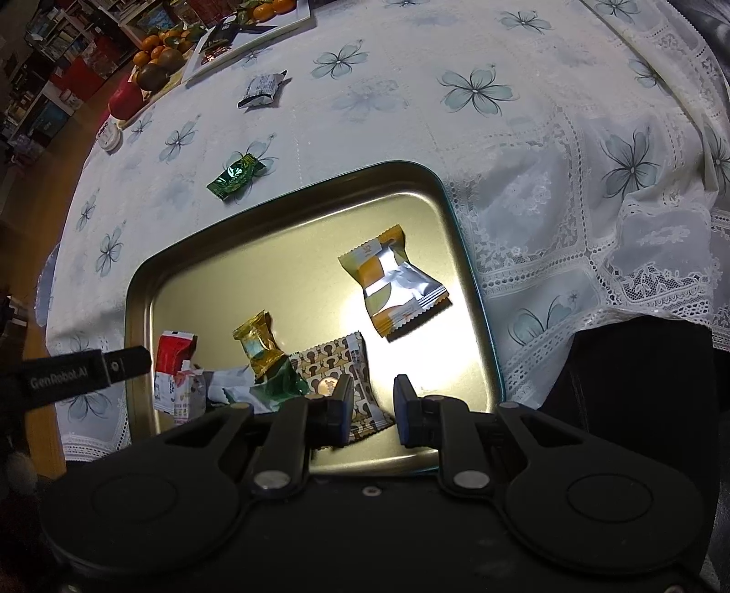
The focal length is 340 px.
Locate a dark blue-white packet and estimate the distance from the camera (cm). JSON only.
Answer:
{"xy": [262, 89], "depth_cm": 33.7}

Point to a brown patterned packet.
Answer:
(337,365)

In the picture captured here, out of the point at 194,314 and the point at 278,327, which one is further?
the point at 194,314

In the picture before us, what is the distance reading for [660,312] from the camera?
140 millimetres

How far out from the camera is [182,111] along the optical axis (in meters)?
0.420

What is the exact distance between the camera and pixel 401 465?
0.206 metres

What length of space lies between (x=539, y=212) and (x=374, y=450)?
208 mm

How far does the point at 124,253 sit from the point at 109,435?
0.763 feet

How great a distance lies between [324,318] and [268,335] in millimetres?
46

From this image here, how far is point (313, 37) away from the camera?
38.7 centimetres

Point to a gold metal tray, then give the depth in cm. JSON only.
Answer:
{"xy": [292, 195], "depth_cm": 25.5}

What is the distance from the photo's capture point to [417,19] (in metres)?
0.344

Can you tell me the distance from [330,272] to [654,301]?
225mm

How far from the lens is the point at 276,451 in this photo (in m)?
0.066

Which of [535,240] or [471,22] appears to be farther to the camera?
[471,22]

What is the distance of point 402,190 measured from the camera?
0.260m

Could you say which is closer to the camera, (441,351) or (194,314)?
(441,351)

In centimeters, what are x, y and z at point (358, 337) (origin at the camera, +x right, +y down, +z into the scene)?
(-1.1, 2.6, 23.3)

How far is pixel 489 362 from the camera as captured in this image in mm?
203

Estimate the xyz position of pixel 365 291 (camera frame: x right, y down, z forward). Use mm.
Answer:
(-6, -6, 232)

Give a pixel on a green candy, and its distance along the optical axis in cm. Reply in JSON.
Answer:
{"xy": [235, 175], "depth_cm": 29.8}
